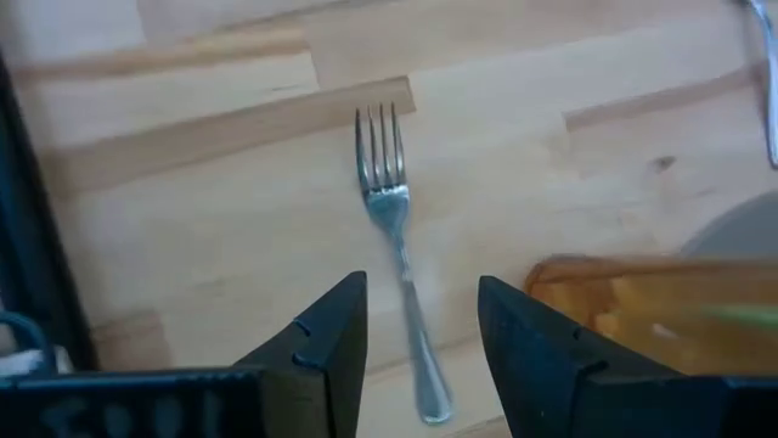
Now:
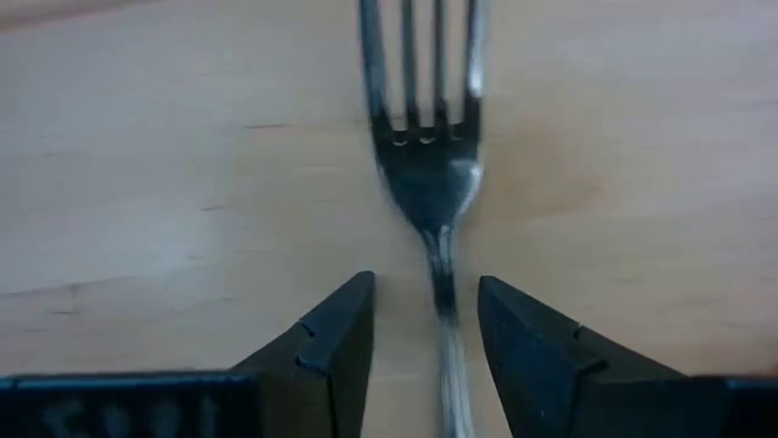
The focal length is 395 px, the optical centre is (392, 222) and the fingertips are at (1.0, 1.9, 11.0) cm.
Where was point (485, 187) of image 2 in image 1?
[414, 207]
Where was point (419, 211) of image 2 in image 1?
[383, 221]
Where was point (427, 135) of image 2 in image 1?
[383, 187]
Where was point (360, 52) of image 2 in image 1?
[353, 153]
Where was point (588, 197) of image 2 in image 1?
[462, 206]
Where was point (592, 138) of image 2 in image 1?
[458, 180]
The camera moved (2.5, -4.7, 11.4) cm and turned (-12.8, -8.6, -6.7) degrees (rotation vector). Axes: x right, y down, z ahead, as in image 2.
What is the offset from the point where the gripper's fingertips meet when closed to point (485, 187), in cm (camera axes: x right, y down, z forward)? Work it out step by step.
Match in image 1: (414, 207)
Lens distortion: small
Without the rotation = (414, 207) rotated by (12.8, 8.6, 6.7) degrees = (483, 122)
Parallax in y = 122 − 187 = -65 px
Pixels from centre = 122 − 222 = -100 px
Depth = (focal length × move down − pixels from centre × move ahead) ÷ parallax = (395 × (-4.7) − (-100) × 11.4) ÷ (-65) = (-1856.5 − (-1140)) ÷ (-65) = -716.5 ÷ (-65) = 11.0 cm
Right of the camera = (x − centre x) × depth ÷ focal length = (485 − 392) × 11.0 ÷ 395 = 2.6 cm
Down from the camera = (y − centre y) × depth ÷ focal length = (187 − 222) × 11.0 ÷ 395 = -1.0 cm
From the fingertips = (right, down, depth) − fingertips = (2.6, -1.0, 11.0) − (1.0, 1.9, 11.0) = (1.6, -2.9, 0.0) cm
If I closed now, would that point be between the fingertips? no
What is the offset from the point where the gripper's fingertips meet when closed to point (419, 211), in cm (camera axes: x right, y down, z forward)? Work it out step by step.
Match in image 1: (383, 221)
Lens distortion: small
Without the rotation = (383, 221) rotated by (12.8, 8.6, 6.7) degrees = (449, 133)
Parallax in y = 133 − 211 = -78 px
Pixels from centre = 133 − 222 = -89 px
Depth = (focal length × move down − pixels from centre × move ahead) ÷ parallax = (395 × (-4.7) − (-89) × 11.4) ÷ (-78) = (-1856.5 − (-1014.6)) ÷ (-78) = -841.9 ÷ (-78) = 10.8 cm
Right of the camera = (x − centre x) × depth ÷ focal length = (419 − 392) × 10.8 ÷ 395 = 0.7 cm
Down from the camera = (y − centre y) × depth ÷ focal length = (211 − 222) × 10.8 ÷ 395 = -0.3 cm
From the fingertips = (right, down, depth) − fingertips = (0.7, -0.3, 10.8) − (1.0, 1.9, 11.0) = (-0.3, -2.2, -0.2) cm
If I closed now, would that point be between the fingertips? no
